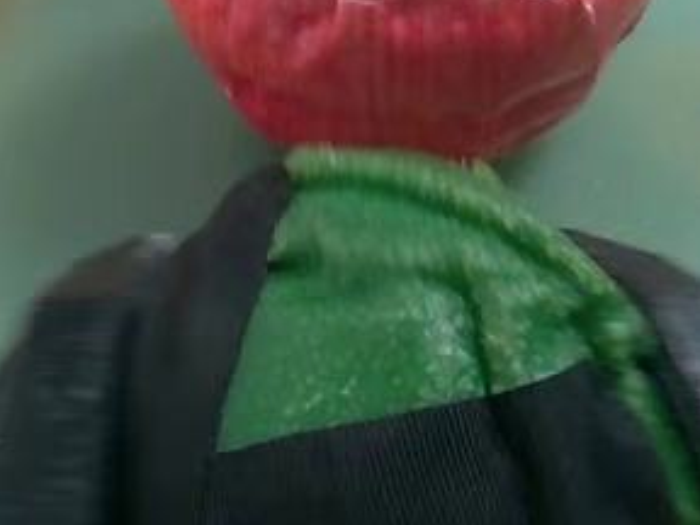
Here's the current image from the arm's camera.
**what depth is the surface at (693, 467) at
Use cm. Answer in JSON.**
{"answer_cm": 6.7}

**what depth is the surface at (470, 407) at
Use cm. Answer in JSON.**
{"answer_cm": 7.2}

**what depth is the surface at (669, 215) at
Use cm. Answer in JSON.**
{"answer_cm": 15.6}

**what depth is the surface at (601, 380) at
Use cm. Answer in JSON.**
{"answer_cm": 7.1}

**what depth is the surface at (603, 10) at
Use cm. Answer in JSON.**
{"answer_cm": 12.0}

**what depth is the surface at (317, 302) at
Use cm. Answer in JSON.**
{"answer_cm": 7.6}

